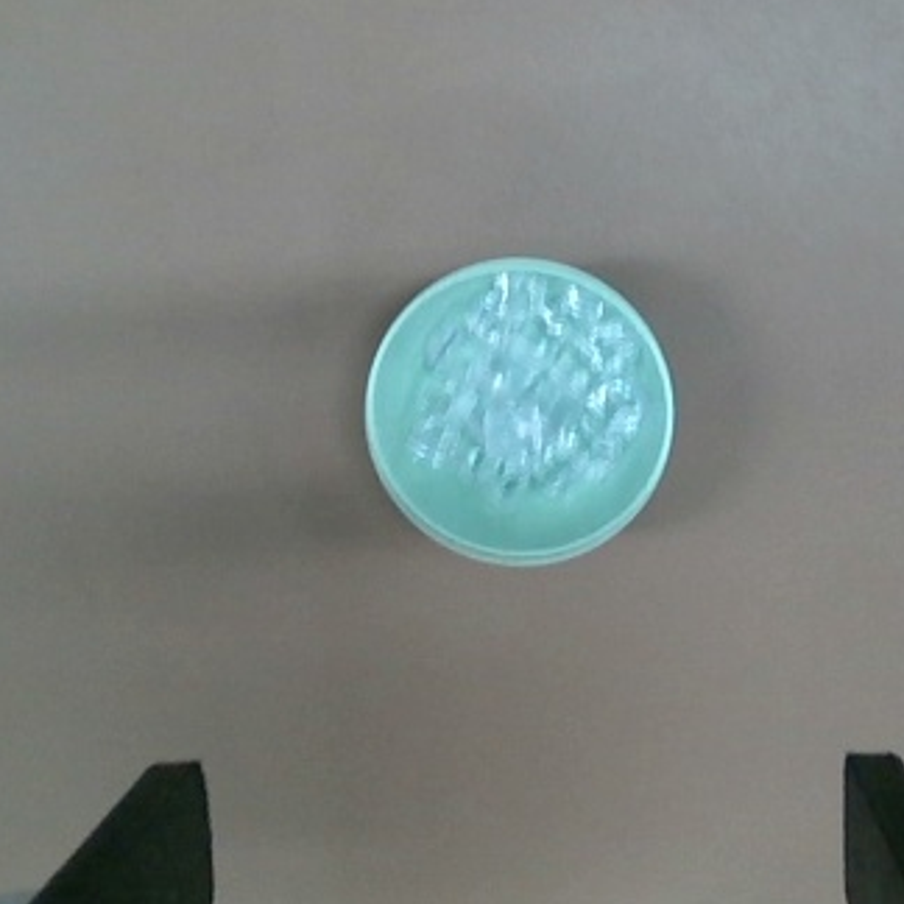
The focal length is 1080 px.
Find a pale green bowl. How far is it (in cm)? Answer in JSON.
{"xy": [523, 408], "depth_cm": 49.8}
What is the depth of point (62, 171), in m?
0.51
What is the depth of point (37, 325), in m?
0.52
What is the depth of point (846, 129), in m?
0.50
